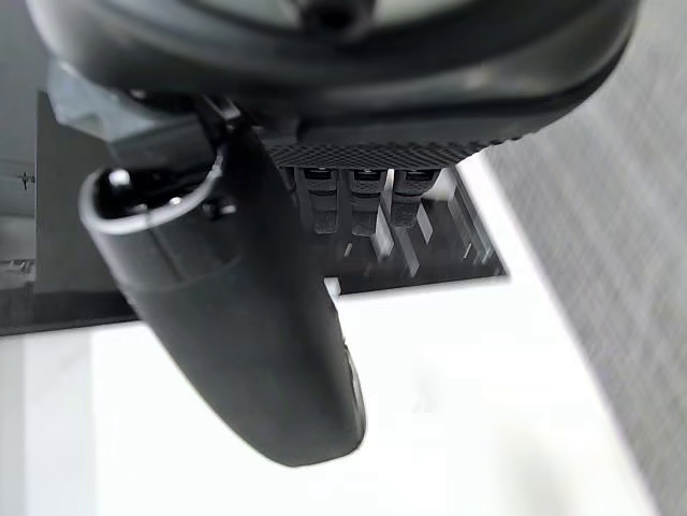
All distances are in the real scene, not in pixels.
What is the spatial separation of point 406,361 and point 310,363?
0.26 m

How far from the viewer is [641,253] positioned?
50.7 cm

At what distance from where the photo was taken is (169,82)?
0.04m

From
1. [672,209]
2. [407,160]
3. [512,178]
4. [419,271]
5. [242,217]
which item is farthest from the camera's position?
[512,178]

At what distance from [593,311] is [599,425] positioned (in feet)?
0.61

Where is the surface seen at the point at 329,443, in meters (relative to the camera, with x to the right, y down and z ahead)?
(-0.005, 0.045, 0.081)

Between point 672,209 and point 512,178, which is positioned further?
point 512,178

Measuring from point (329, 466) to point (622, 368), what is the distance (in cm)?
55.7

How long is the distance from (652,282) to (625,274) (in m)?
0.04

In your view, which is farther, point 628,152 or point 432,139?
point 628,152

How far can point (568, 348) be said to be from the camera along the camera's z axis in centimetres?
52.4

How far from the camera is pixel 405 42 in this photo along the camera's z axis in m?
0.04

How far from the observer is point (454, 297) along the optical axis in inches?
15.87

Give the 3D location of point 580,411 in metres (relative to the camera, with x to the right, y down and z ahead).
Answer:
(0.329, 0.208, 0.459)

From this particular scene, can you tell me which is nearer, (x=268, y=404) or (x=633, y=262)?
(x=268, y=404)

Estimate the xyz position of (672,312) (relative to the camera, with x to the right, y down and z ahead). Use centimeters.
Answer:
(48.7, 7.2, 48.0)

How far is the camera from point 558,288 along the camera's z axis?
597mm

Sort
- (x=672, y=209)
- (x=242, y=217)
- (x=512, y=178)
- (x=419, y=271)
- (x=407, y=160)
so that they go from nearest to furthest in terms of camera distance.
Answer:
(x=242, y=217), (x=407, y=160), (x=419, y=271), (x=672, y=209), (x=512, y=178)

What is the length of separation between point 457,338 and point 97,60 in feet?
1.25

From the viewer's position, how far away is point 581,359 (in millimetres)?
535

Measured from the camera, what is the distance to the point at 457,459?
0.957 feet

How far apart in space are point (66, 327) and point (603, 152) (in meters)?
0.72

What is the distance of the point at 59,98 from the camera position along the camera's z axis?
43 millimetres
